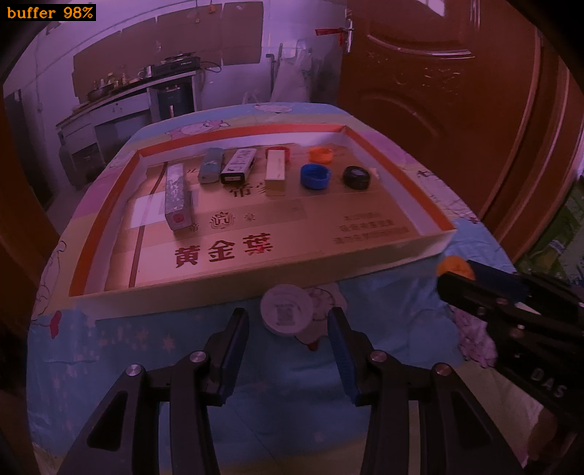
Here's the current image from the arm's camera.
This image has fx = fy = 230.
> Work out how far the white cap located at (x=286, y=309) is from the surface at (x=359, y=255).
5.4 cm
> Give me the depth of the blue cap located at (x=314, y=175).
21.3 cm
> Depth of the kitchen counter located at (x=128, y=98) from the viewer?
91.2 cm
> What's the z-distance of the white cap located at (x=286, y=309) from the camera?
12.9 cm
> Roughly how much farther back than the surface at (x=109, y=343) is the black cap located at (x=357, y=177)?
10.4 cm
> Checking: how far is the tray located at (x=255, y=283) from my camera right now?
12.7 cm
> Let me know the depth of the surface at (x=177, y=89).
109.3 cm
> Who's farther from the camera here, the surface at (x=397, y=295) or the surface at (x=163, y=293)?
the surface at (x=397, y=295)
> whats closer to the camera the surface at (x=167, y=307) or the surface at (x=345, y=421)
the surface at (x=345, y=421)
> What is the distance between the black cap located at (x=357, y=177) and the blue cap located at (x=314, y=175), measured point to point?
4.3 cm
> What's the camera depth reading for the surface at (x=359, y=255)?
13.4 cm
